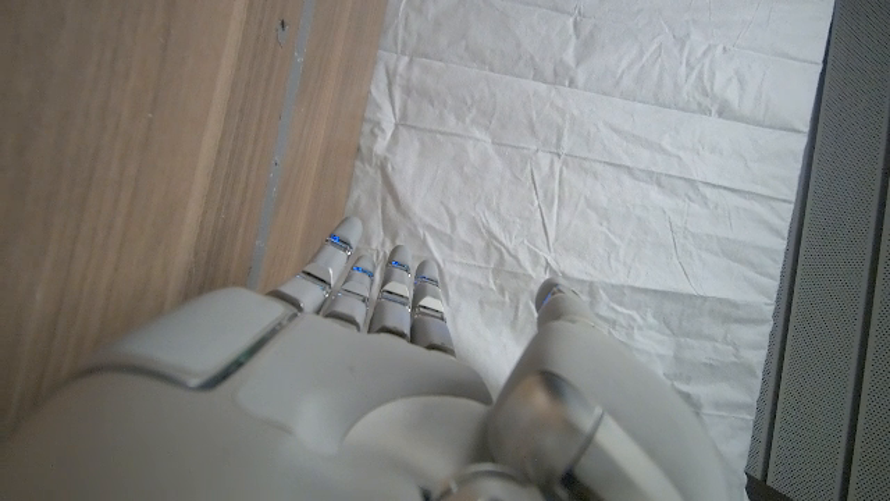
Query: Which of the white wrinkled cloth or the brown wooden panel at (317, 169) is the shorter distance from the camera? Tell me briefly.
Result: That's the brown wooden panel.
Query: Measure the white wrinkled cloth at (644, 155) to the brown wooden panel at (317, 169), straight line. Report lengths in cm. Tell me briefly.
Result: About 56.7 centimetres, straight-line.
